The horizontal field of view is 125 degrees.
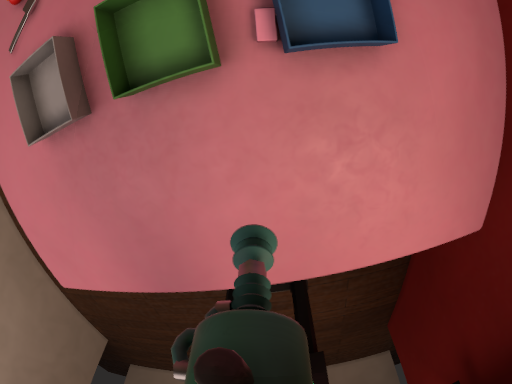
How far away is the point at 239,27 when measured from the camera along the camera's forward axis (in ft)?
0.81

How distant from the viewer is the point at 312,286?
1.58 m

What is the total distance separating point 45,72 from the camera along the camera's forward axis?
0.828 feet

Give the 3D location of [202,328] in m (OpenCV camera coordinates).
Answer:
(-0.017, 0.042, 0.063)

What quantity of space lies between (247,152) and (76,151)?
0.994 feet

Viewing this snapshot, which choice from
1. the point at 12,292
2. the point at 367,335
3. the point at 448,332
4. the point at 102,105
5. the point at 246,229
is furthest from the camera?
the point at 367,335

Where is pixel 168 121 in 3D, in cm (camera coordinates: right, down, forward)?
(-12.4, -10.0, 30.7)

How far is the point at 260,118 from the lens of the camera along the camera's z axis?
0.30m

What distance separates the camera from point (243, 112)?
302 mm

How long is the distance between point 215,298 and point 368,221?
1578 millimetres

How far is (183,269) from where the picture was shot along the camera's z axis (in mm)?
439

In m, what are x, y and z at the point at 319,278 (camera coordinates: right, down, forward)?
(0.447, 0.609, 1.542)

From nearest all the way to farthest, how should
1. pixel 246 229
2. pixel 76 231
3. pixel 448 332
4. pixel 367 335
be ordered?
pixel 246 229 → pixel 76 231 → pixel 448 332 → pixel 367 335

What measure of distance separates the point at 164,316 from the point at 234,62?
7.213ft

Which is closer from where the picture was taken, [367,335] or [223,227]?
[223,227]

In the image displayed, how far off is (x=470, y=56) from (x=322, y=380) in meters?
1.00

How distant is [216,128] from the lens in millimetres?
312

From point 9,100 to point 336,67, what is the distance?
619 mm

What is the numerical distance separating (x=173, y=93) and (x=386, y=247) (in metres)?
0.46

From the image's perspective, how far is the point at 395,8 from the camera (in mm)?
219

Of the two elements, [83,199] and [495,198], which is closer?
[83,199]

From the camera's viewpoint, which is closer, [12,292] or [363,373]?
[12,292]

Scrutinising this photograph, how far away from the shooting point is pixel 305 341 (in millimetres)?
64
